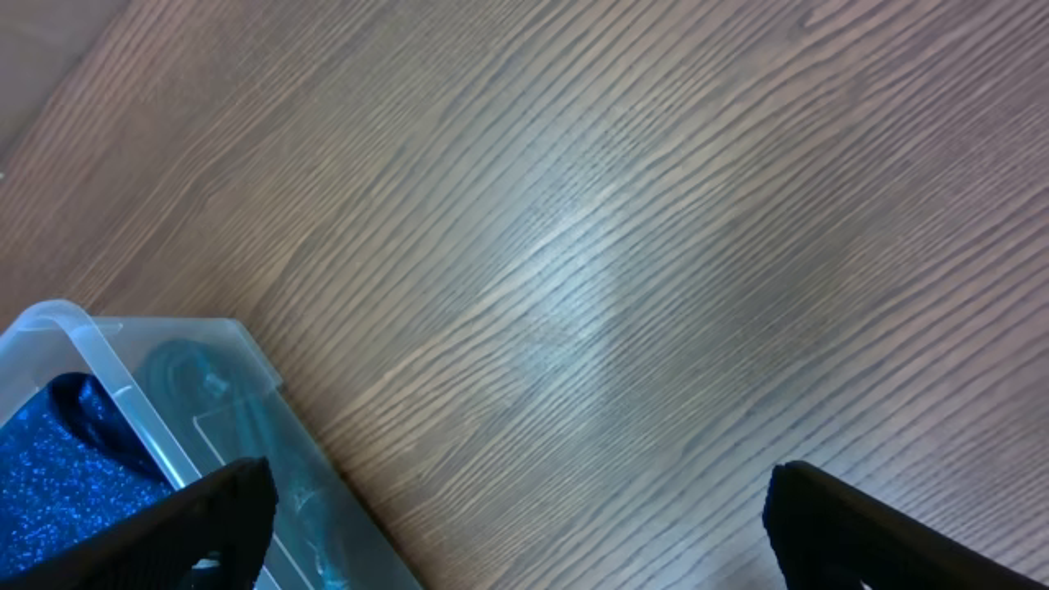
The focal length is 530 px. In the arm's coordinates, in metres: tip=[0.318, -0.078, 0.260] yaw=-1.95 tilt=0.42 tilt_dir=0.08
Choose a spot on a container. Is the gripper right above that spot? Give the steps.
Container: pixel (187, 376)
Spot straight below the gripper: (599, 322)
Gap right in the image ≈ -0.262 m
Gap up in the image ≈ -0.034 m
Image right, in the arm's axes = (cos(yaw), sin(yaw)) = (cos(-1.95), sin(-1.95)) = (-0.370, -0.929)
Image up, in the arm's axes = (-sin(yaw), cos(yaw)) = (0.929, -0.370)
Move = gap right × image right + gap up × image up = -0.262 × (-0.370, -0.929) + (-0.034) × (0.929, -0.370) = (0.065, 0.256) m
Goal = tip + move = (0.318, -0.078) + (0.065, 0.256) = (0.383, 0.178) m
Length of the move = √(0.065² + 0.256²) = 0.264 m
Lined up (within 0.02 m)? 0.264 ≥ 0.02, so no
